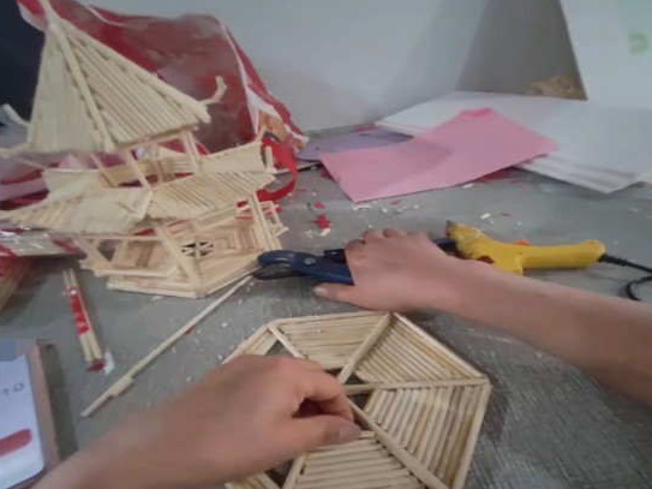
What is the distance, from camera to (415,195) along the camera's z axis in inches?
20.26

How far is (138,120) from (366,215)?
261 millimetres

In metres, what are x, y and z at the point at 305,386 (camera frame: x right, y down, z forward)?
(-0.010, 0.090, 0.168)

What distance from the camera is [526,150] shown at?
554 millimetres

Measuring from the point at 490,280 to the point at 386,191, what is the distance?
0.328 meters

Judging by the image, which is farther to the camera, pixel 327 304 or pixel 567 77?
pixel 567 77

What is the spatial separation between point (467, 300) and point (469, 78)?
840mm

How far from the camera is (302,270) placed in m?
0.345

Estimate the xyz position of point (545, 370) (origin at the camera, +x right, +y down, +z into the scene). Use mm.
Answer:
(145, 109, 225)

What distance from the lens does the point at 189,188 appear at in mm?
331

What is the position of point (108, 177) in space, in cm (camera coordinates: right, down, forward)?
(-20.0, -7.8, 39.1)

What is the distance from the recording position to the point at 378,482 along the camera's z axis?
165 mm

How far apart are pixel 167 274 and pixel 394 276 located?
19.5 cm

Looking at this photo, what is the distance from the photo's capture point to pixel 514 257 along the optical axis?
319 mm

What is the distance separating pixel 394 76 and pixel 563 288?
845 mm

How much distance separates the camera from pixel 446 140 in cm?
64.1

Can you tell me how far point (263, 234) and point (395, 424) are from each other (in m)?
0.260

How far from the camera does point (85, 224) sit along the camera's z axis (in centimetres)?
31.0

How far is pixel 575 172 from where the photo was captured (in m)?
0.480
